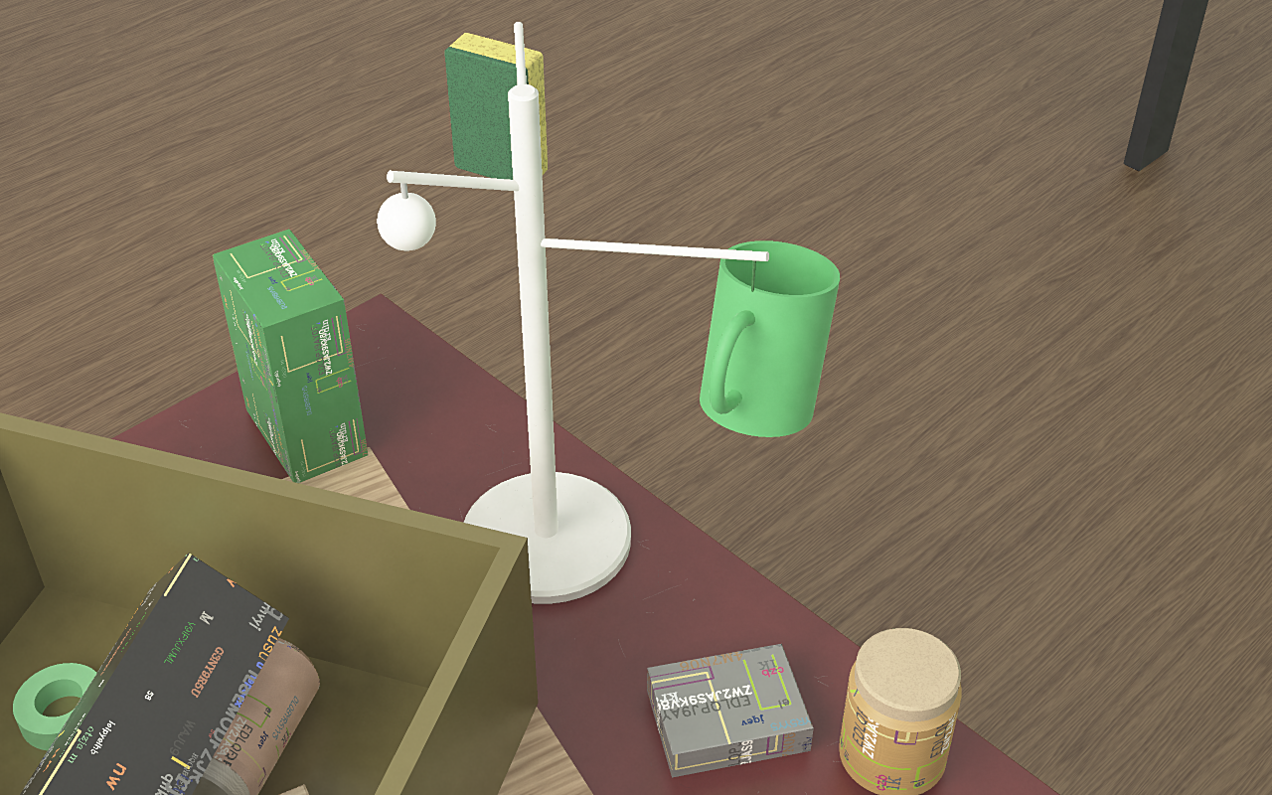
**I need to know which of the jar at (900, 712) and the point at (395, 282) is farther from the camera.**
Of the jar at (900, 712) and the point at (395, 282), the camera is farther from the point at (395, 282).

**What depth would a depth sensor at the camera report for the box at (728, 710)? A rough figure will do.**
In this image, the depth of the box at (728, 710) is roughly 1.1 metres.

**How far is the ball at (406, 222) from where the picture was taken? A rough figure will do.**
From the lens, the ball at (406, 222) is about 0.9 metres away.

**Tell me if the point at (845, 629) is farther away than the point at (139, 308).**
No.

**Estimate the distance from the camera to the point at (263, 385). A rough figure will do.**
The estimated depth of the point at (263, 385) from the camera is 1.2 metres.

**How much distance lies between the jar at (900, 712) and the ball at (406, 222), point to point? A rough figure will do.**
The 3D distance between the jar at (900, 712) and the ball at (406, 222) comes to 0.4 metres.

